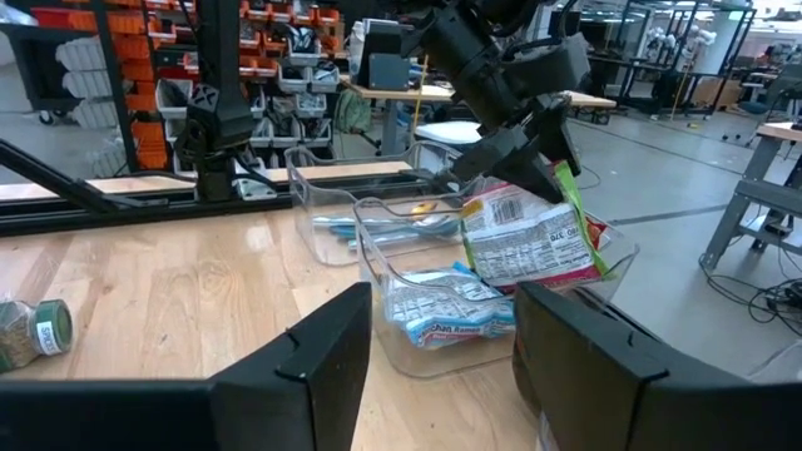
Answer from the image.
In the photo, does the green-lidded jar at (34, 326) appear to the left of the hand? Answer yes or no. yes
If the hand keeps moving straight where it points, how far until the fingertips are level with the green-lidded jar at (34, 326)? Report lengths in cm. Close to 17.3 cm.
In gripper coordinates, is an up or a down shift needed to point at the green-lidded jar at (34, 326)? Shift down.
